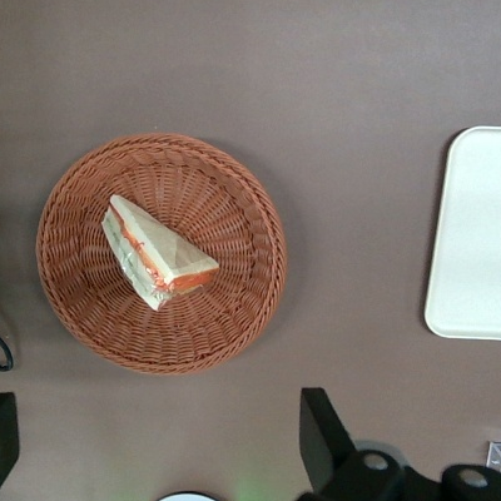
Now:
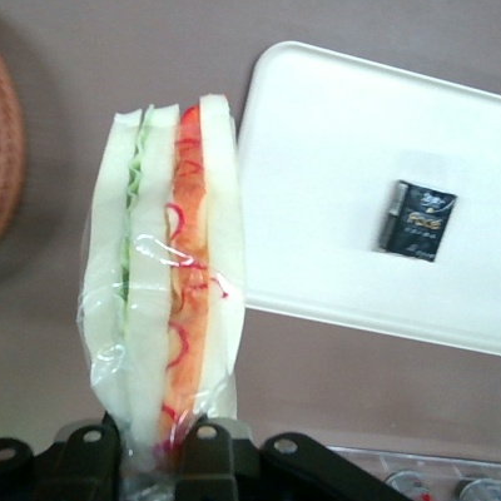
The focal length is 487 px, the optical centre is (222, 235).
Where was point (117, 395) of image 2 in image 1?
moved
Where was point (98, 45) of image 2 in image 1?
[319, 157]
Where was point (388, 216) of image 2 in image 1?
out of view
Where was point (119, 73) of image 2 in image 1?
[338, 174]
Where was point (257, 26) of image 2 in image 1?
[444, 119]
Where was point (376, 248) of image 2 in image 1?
out of view
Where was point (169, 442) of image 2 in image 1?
moved
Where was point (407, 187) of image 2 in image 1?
out of view
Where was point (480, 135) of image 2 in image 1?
out of view
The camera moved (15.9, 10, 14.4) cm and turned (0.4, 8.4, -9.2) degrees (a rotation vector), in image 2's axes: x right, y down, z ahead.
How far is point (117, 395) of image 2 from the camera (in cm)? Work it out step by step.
Same point in image 1: it moved, so can't triangulate
Depth ~ 12.7 cm
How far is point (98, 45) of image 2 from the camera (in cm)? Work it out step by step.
Same point in image 1: (319, 157)
Lens distortion: small
Without the rotation = (319, 157) rotated by (-0.4, -8.4, 9.2) degrees = (257, 172)
Parallax in x = 257 - 98 = 159 px
Pixels from centre = 257 - 222 = 35 px
Depth = (focal length * move right - pixels from centre * move ahead) / parallax = (487 * 15.9 - 35 * 14.4) / 159 = (7743.3 - 504) / 159 = 7239.3 / 159 = 45.5 cm
